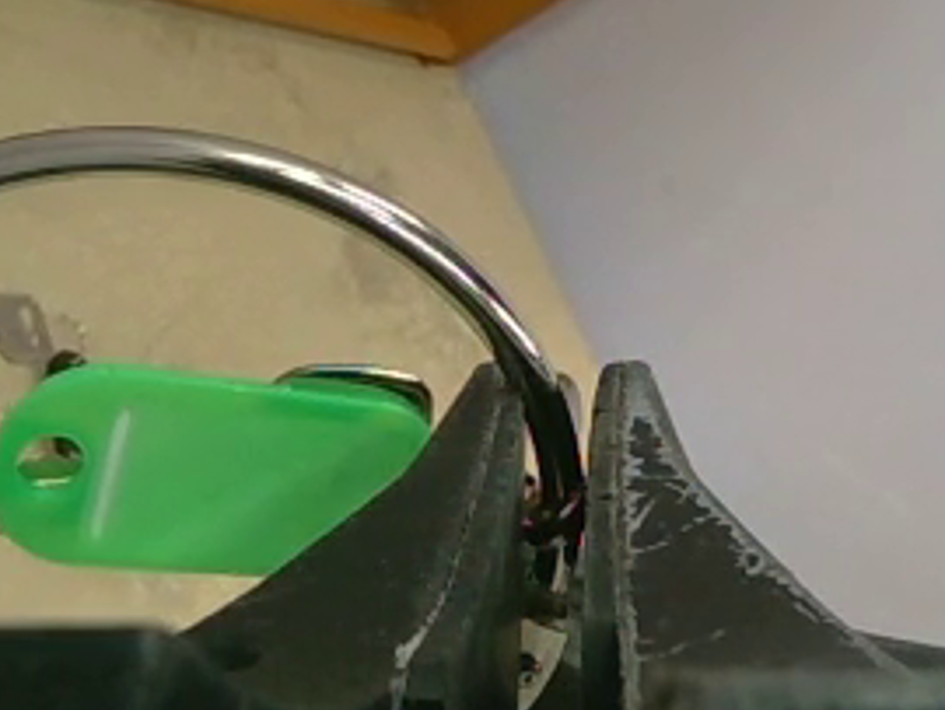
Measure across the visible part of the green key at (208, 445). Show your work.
Physical span ≈ 2.1 cm
Edge pixels: (199, 570), (213, 378)
Apparent span = √((213 - 199)² + (570 - 378)²) = 193 px
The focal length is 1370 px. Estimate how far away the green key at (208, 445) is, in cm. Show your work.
Depth = focal length × physical span / apparent span = 1370 × 2.1 / 193 = 14.9 cm
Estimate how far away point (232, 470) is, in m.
0.146
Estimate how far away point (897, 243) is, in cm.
73.8
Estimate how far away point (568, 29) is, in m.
0.806
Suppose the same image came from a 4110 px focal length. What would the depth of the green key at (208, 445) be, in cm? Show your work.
Depth = focal length × physical span / apparent span = 4110 × 2.1 / 193 = 44.7 cm
